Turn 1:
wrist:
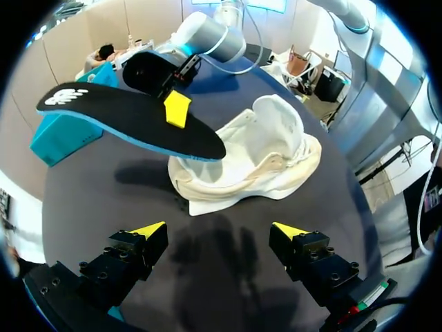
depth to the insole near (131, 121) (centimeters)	10.3
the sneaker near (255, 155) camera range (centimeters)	24.4
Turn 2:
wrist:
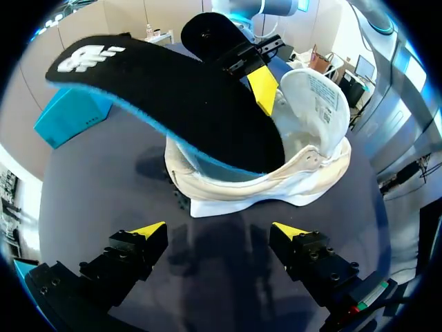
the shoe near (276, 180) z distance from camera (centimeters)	11.6
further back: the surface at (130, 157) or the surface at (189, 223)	surface at (130, 157)
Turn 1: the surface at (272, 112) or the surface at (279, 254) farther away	surface at (272, 112)
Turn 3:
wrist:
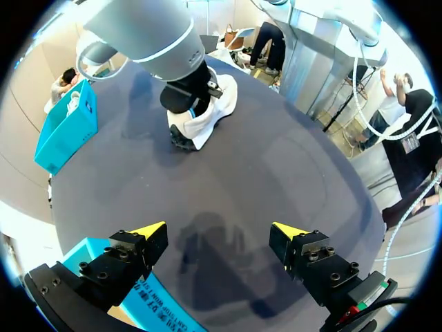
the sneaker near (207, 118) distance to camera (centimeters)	31.3
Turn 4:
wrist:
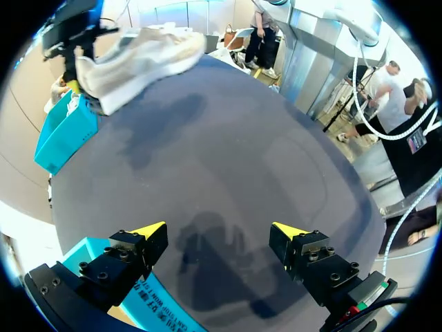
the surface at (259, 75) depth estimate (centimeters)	191.4
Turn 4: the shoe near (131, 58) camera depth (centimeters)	14.3
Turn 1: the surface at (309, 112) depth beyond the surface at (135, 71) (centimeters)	23.2
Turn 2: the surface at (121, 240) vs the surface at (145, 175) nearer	surface at (121, 240)
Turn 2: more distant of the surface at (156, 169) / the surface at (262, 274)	surface at (156, 169)
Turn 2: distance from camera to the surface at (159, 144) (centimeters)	24.2
